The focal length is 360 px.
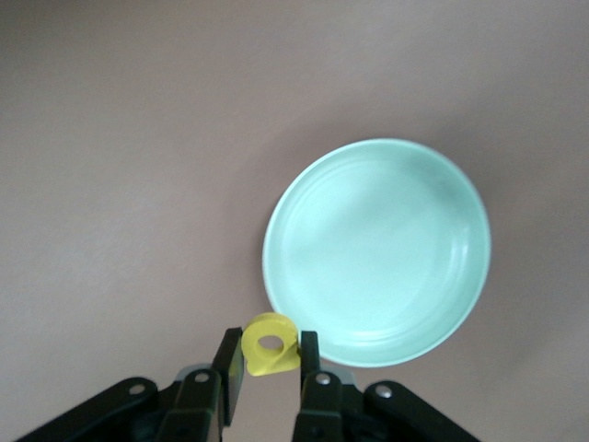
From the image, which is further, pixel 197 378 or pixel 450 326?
pixel 450 326

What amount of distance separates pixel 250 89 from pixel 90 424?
26.3 cm

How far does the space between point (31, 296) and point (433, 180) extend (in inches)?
14.27

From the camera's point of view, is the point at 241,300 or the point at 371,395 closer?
the point at 371,395

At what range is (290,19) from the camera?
29.3 centimetres

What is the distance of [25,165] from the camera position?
11.38 inches

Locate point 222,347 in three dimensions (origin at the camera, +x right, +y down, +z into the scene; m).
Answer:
(-0.030, 0.050, 0.141)

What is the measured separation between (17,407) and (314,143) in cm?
35.4

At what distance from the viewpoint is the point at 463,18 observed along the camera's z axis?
30.7 centimetres

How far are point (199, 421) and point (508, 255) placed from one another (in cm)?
34.0

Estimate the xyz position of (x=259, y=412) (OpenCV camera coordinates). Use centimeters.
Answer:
(-3.6, 18.2, 33.9)

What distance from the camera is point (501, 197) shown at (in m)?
0.332

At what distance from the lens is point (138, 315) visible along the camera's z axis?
315mm

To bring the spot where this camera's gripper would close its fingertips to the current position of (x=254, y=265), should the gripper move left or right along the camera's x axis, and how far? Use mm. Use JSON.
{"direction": "left", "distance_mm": 27}

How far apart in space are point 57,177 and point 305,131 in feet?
0.690

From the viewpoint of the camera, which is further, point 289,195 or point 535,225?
point 535,225

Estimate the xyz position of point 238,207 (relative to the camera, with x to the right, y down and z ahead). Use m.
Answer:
(-0.050, -0.013, 0.310)

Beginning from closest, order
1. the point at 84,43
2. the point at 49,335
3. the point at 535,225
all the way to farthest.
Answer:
the point at 84,43 → the point at 49,335 → the point at 535,225

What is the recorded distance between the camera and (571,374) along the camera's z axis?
36.6 cm

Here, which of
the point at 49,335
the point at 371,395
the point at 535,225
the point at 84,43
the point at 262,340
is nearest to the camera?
the point at 371,395

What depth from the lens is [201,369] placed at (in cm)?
12.3

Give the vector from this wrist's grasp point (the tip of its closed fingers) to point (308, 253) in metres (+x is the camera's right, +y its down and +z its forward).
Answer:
(0.021, -0.032, 0.153)

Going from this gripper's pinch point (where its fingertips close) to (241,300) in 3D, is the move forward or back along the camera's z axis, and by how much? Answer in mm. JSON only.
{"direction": "forward", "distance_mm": 159}

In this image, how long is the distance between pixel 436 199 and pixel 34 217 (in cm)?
34.6

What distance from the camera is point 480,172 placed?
327 millimetres

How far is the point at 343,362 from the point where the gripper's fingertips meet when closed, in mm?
170

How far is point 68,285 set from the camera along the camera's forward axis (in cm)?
30.6
